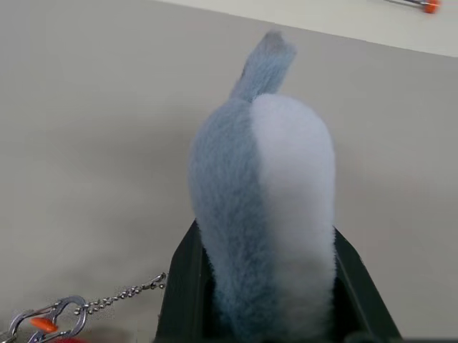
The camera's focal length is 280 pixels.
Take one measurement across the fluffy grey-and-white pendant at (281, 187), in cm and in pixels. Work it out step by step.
Real size ≈ 3.4 cm
Opposite edges: (189, 187), (334, 187)
Apparent size = 334 − 189 = 145 px
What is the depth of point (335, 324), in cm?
6.3
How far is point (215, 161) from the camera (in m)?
0.06
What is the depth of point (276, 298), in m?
0.06
